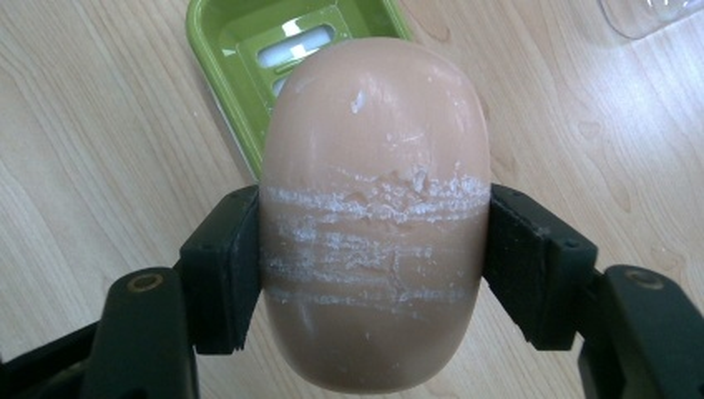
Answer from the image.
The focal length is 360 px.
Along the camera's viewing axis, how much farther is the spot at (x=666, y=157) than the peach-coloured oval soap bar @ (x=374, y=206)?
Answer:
6.2 in
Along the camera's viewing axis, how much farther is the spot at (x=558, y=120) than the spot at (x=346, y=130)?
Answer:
5.9 in
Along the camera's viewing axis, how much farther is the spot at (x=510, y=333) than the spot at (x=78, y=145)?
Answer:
1.3 in
